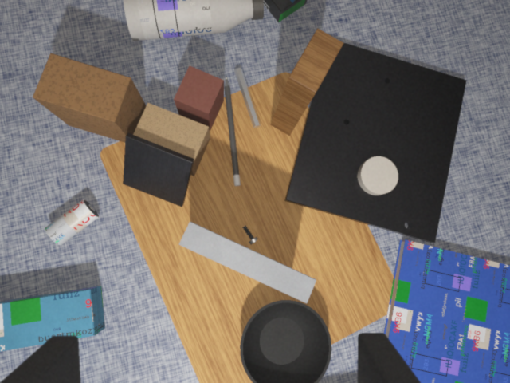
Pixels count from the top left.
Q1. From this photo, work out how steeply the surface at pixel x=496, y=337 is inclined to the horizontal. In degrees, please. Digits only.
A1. 0

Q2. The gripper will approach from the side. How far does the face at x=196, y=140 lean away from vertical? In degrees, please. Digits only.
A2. 90

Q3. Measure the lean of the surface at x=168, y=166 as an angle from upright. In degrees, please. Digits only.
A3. 37

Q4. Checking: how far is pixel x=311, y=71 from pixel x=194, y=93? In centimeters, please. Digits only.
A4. 13

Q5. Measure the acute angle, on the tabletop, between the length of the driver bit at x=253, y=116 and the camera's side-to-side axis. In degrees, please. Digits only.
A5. 72

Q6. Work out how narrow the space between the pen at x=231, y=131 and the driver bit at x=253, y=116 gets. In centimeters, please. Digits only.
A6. 1

